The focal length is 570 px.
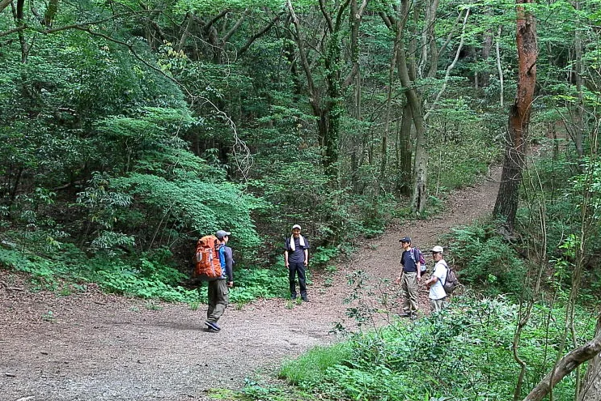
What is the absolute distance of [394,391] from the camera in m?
5.89

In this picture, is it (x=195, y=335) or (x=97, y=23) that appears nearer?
(x=195, y=335)

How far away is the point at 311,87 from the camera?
17.4 m

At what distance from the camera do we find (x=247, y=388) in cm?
609

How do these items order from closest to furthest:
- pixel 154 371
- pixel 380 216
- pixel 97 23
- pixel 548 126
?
pixel 154 371, pixel 97 23, pixel 380 216, pixel 548 126

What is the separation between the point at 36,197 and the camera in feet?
43.5

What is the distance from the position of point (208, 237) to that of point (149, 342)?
200 cm

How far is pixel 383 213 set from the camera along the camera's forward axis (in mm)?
20239

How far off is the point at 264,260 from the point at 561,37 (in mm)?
12504

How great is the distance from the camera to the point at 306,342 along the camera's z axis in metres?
9.07

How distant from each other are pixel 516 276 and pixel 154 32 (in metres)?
15.0

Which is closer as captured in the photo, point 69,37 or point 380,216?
point 69,37

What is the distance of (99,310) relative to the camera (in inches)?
423

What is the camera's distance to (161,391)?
601 cm

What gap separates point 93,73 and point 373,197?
10.6 m

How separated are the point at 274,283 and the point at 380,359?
24.8 ft

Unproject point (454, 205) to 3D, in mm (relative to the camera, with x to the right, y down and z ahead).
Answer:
(6235, 204, 22742)

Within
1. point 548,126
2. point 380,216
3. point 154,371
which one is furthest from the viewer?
point 548,126

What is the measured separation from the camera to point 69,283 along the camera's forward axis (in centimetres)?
1185

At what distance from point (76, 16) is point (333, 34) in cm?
723

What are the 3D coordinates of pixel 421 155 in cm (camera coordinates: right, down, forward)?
(441, -164, 2046)

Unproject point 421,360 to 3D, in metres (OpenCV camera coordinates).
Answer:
(1.42, 1.86, 6.53)

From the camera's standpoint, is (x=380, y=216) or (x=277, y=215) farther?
(x=380, y=216)
